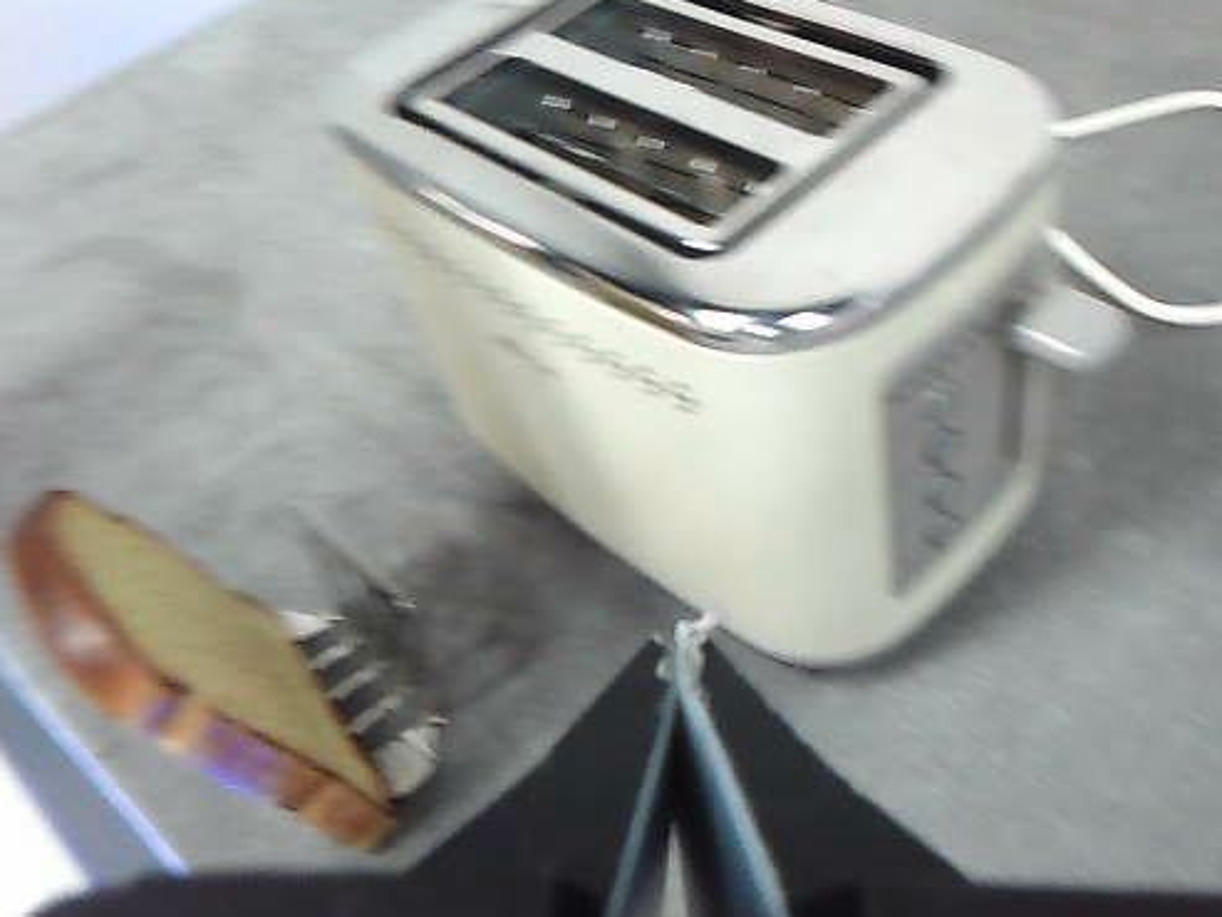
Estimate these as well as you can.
If the robot picked up the toaster, it would carry it to the bread by moving it to the left in the frame.
In image terms, the vertical direction the toaster must move to reach the bread is down.
